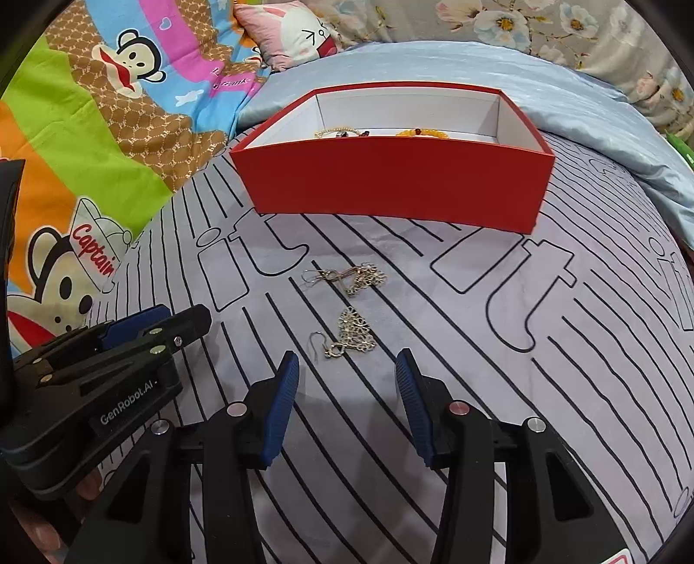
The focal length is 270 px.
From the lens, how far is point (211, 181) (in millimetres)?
290

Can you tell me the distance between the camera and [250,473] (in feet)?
0.359

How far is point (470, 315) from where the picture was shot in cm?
13.9

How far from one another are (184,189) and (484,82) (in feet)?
1.704

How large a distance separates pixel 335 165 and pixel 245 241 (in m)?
0.097

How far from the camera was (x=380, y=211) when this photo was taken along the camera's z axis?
189 millimetres

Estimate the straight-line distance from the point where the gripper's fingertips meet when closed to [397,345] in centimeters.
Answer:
2.8

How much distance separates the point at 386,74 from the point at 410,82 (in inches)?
8.75

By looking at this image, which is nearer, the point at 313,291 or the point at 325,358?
the point at 325,358

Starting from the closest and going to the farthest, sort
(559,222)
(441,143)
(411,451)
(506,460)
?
(506,460) → (411,451) → (441,143) → (559,222)

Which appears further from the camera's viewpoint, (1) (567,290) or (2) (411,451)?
(1) (567,290)

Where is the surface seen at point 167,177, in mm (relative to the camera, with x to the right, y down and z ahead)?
(-306, -194, 349)

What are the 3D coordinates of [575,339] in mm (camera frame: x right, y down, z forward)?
(133, 28, 114)

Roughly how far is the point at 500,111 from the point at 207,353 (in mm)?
361

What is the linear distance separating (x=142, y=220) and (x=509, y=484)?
43.3 cm

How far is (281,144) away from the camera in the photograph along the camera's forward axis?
0.158m

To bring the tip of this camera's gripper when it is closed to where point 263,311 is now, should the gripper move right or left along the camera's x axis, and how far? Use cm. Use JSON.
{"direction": "left", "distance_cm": 5.5}

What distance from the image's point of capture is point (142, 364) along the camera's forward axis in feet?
0.228

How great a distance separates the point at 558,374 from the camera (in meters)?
0.107

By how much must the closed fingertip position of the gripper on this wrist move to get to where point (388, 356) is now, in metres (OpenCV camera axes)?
(0.020, -0.003, 0.007)

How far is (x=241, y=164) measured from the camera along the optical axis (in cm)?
18.0

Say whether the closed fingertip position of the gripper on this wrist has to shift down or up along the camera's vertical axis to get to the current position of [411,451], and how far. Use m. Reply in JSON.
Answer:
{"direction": "down", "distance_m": 0.038}

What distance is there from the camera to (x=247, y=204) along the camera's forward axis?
9.45 inches

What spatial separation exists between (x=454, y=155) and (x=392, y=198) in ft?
0.180

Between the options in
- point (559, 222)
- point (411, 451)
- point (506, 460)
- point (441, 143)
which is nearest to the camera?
point (506, 460)

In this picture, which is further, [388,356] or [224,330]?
[224,330]

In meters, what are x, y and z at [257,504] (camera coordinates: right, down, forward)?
(-0.046, 0.107, 0.099)
